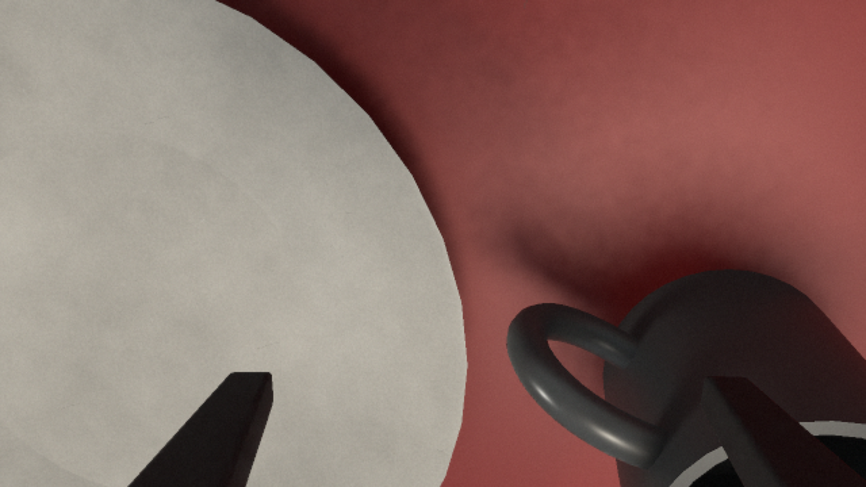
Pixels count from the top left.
Q: Teleop check — nudging the hand 56 millimetres forward, would it still be short of the plate seen at (209, 254)? Answer yes or no.
A: yes
Q: How far is the mug seen at (675, 365) from the end of the gripper fingers, in millimeters? Leave out the unit.
A: 77
Q: I need the distance between the fingertips and the spot at pixel (485, 77). In millimeters, please. Leave out the unit.
A: 112
